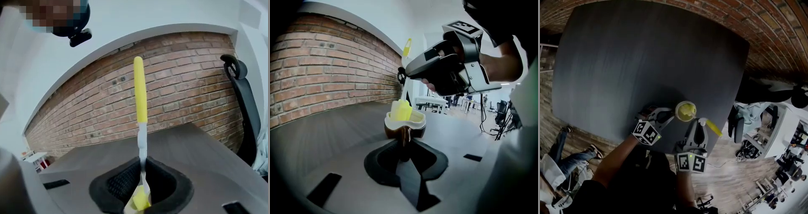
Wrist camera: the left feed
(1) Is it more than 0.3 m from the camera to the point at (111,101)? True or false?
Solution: true
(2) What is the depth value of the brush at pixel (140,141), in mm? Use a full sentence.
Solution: Measured from the camera, the brush at pixel (140,141) is 94 mm away.
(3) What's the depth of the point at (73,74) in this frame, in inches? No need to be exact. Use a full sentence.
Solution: From where the picture was taken, the point at (73,74) is about 25 in away.
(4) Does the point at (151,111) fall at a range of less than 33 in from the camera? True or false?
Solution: true
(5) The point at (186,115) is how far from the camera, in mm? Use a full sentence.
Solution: Relative to the camera, the point at (186,115) sits at a depth of 504 mm.
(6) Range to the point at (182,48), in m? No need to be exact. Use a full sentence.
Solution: In this image, the depth of the point at (182,48) is roughly 0.47 m.
